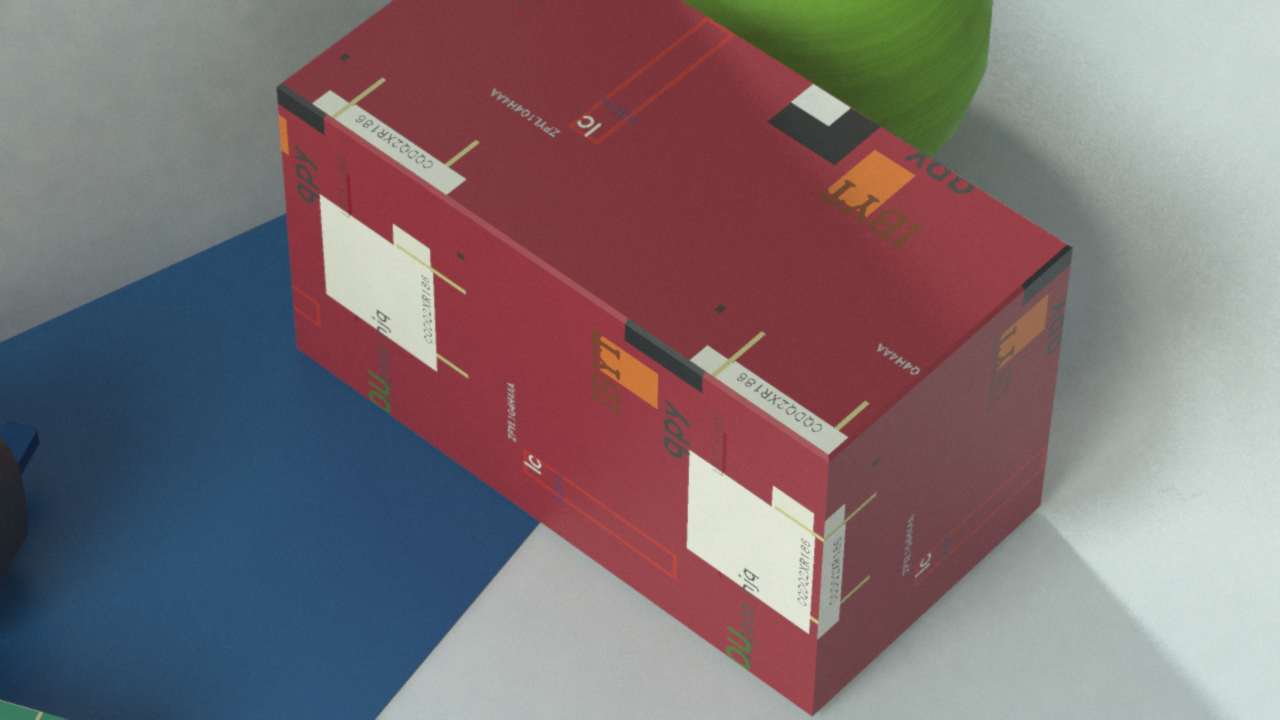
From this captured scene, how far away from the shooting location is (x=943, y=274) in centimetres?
73.5

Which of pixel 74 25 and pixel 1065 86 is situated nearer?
pixel 74 25

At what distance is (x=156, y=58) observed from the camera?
791mm

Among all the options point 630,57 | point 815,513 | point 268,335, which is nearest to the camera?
point 815,513

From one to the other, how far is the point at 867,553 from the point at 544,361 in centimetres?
6.6

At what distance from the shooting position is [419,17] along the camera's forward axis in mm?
775

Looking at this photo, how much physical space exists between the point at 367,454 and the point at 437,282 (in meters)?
0.051

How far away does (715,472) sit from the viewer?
0.736 m

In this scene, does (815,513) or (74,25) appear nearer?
(815,513)

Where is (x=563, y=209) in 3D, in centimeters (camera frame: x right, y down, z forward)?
(-1.3, -2.6, 74.4)

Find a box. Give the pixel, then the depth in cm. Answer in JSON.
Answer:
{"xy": [677, 312], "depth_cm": 72.9}

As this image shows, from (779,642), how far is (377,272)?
10.0 cm

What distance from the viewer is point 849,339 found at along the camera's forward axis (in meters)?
0.725

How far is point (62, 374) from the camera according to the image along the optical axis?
81.4cm

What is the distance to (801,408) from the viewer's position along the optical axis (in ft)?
2.347

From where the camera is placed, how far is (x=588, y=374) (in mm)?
747

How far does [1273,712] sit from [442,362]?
16.2 centimetres

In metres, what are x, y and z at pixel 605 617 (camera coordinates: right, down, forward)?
(-0.006, 0.047, 0.778)
